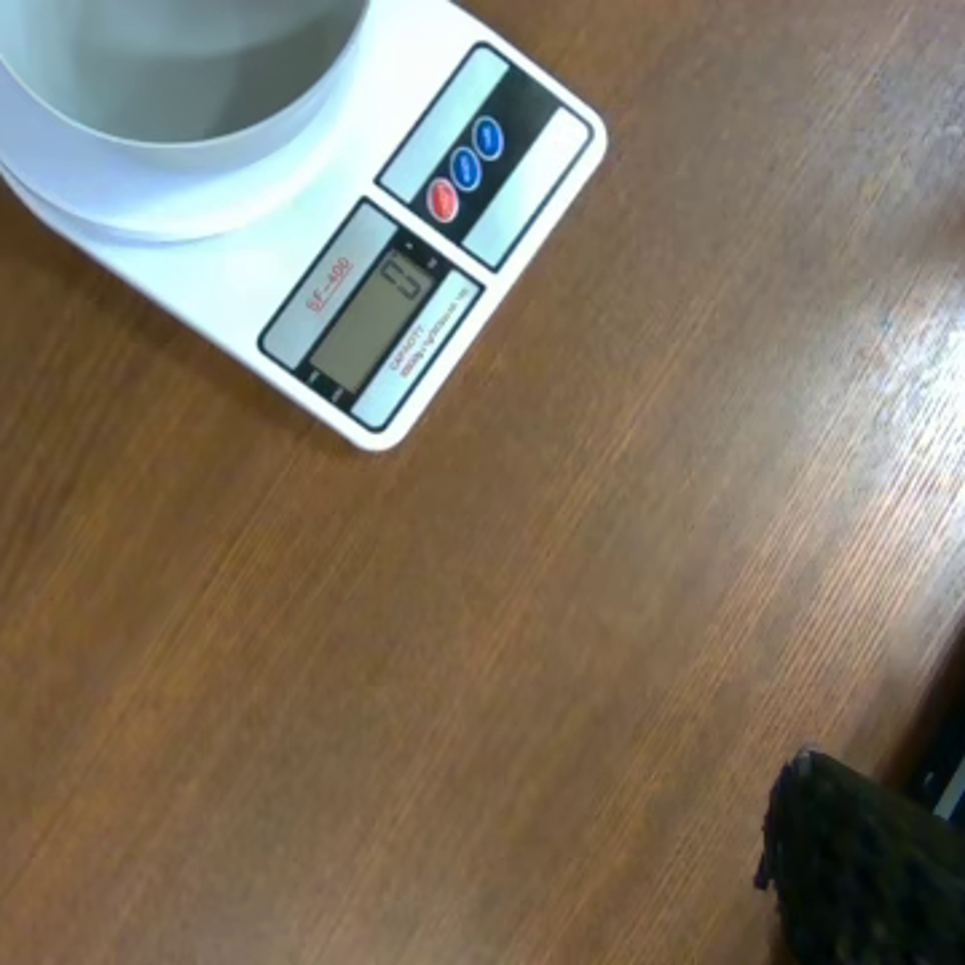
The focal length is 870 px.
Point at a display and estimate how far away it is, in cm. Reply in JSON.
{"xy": [384, 304], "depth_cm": 31.4}
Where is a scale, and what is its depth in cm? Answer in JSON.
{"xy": [336, 255], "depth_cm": 31.2}
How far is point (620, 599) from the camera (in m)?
0.325
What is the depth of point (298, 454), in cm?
32.8
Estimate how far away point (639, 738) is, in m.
0.321
